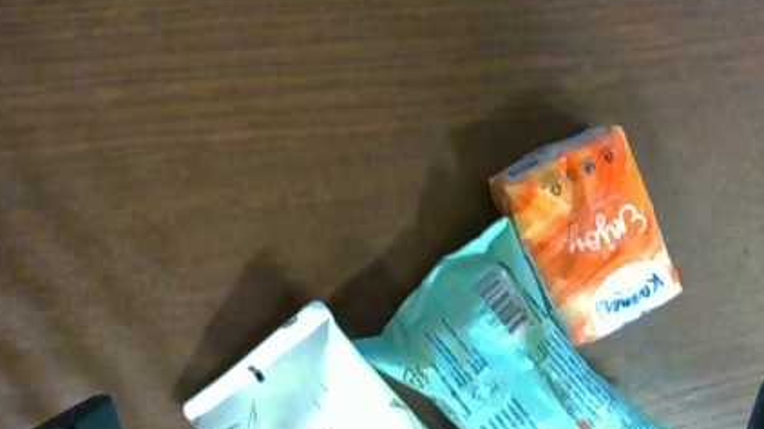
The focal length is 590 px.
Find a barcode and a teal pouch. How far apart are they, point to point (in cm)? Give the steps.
Barcode: at (496, 288), depth ≈ 22.0 cm
Teal pouch: at (471, 344), depth ≈ 21.5 cm
Difference in the image plane ≈ 2.2 cm
Depth difference = 22.0 - 21.5 = 0.5 cm
Distance = √(difference in the image plane² + depth difference²) = √(2.2² + 0.5²) = 2.3 cm
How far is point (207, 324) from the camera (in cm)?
23.3
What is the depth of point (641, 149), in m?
0.249
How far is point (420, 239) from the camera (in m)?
0.240
